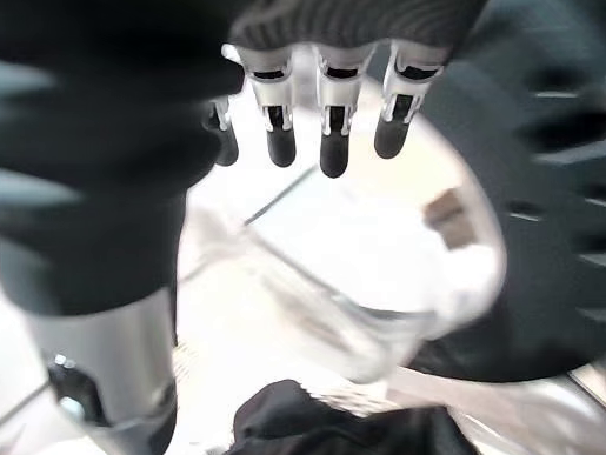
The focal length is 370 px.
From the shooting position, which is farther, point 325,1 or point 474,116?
point 474,116

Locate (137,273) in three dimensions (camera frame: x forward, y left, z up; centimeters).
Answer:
(6.1, 2.8, -0.8)

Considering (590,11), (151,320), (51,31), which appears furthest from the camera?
(590,11)

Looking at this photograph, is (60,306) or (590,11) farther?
(590,11)

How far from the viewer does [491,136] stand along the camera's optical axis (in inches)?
8.00

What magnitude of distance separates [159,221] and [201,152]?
0.044 ft

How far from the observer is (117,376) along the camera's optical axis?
67 millimetres

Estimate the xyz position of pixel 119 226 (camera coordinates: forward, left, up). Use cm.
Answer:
(5.5, 2.8, 0.0)

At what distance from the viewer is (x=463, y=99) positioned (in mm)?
198

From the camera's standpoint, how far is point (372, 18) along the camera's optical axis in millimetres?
76

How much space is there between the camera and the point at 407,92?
13.4 centimetres

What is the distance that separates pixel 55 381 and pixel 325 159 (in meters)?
0.136

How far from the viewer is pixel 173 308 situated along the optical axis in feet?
0.239

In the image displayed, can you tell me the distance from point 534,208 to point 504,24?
0.098 m

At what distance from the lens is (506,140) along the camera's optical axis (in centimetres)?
20.0

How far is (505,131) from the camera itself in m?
0.197

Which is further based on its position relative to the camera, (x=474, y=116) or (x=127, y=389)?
(x=474, y=116)

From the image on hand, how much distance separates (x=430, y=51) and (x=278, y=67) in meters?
0.048

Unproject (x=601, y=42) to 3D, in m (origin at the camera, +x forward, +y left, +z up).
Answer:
(0.154, -0.115, 0.071)

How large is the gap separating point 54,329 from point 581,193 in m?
0.227

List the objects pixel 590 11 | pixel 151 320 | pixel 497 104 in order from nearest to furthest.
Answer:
pixel 151 320 → pixel 590 11 → pixel 497 104

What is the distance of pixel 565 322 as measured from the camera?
0.231 meters

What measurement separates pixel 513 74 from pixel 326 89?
9.4 cm
